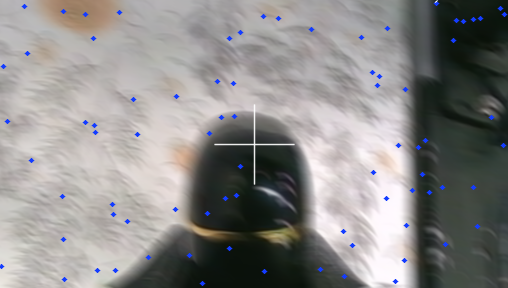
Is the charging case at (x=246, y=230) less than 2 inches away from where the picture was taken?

No.

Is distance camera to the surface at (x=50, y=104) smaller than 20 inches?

Yes.

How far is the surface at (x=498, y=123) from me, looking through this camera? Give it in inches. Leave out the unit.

16.9

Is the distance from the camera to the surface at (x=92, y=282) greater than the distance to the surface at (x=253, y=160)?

Yes.

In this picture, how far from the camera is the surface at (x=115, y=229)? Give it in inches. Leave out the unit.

12.0

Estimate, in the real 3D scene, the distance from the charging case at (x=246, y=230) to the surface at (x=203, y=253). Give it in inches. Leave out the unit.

0.3

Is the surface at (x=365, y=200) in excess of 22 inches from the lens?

No.

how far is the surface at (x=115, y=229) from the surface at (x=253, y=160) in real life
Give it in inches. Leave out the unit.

8.7

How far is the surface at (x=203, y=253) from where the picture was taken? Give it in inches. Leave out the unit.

3.7

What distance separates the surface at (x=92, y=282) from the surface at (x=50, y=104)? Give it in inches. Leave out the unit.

4.1

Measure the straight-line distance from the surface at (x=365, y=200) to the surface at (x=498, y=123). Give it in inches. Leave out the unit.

5.3

